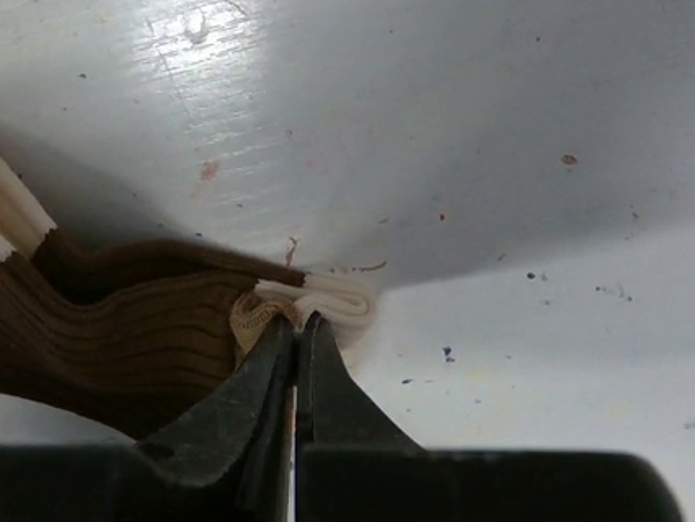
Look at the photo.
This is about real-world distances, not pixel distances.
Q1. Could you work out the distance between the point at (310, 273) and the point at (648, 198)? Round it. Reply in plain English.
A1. The point at (310, 273) and the point at (648, 198) sit about 7 centimetres from each other.

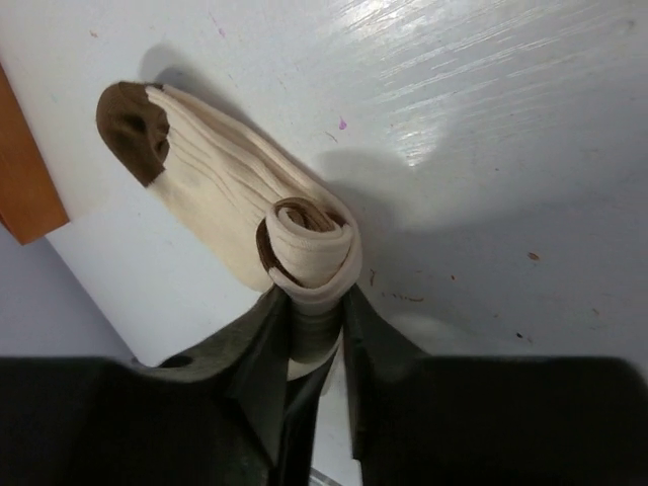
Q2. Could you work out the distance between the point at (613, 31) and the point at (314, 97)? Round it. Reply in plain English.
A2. The point at (613, 31) and the point at (314, 97) sit about 8 centimetres from each other.

